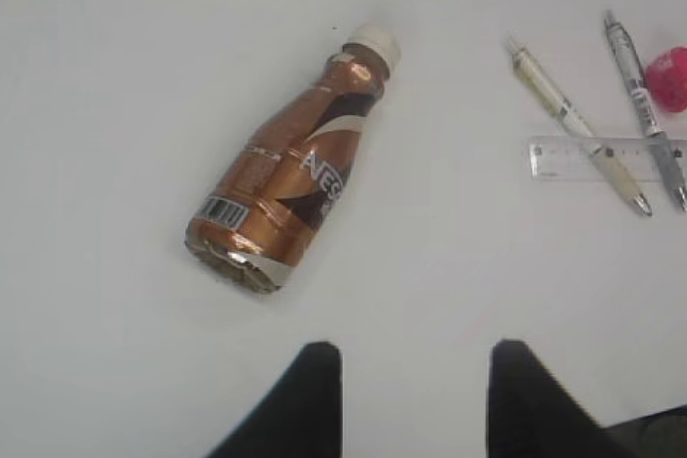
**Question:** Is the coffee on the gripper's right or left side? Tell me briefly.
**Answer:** Pretty sure it's left.

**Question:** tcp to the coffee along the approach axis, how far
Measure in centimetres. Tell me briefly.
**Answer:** About 24.9 centimetres along the axis.

